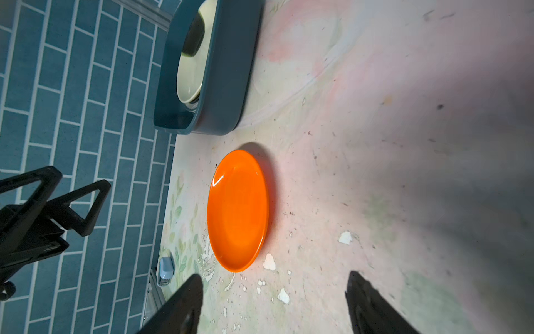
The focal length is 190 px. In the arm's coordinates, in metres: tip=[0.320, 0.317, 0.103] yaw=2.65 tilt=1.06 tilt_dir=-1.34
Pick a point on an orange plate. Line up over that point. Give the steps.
Orange plate: at (238, 199)
Going straight down, the gripper lands at: (352, 260)
Offset right in the picture ~ -0.158 m
Offset up in the picture ~ 0.057 m
Picture right, in the arm's axes = (cos(yaw), sin(yaw)) = (cos(2.65), sin(2.65)) = (-0.882, 0.472)
Picture up, in the arm's axes = (-sin(yaw), cos(yaw)) = (-0.472, -0.882)
Move = offset right * picture right + offset up * picture up = -0.158 * (-0.882, 0.472) + 0.057 * (-0.472, -0.882) = (0.112, -0.125) m
Target = tip + move = (0.320, 0.317) + (0.112, -0.125) = (0.432, 0.192) m
Length of the move = sqrt(0.112**2 + (-0.125)**2) = 0.168 m
Lined up before moving (within 0.02 m)? 0.168 >= 0.02, so no
